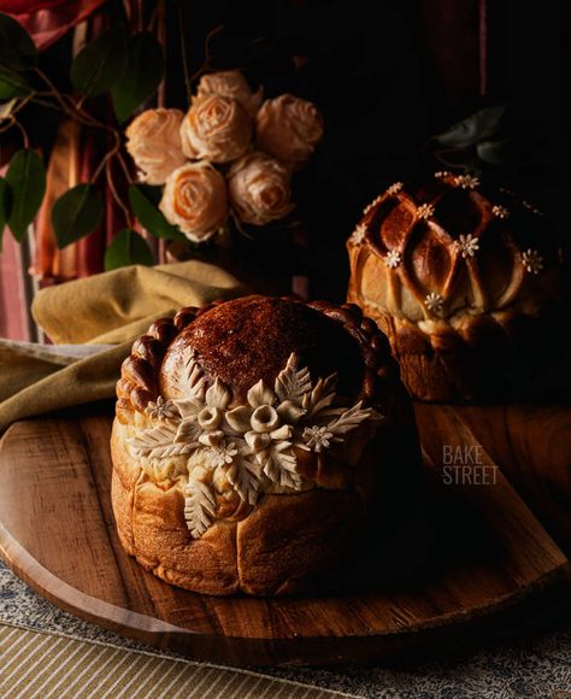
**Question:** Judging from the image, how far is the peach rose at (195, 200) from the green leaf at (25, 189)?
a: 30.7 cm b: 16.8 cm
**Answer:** b

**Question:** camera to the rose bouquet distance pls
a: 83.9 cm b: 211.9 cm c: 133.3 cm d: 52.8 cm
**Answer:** c

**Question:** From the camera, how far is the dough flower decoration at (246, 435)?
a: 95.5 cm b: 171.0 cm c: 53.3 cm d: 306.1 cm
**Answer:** a

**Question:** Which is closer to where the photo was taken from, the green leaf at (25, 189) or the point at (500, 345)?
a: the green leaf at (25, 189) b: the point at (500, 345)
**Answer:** b

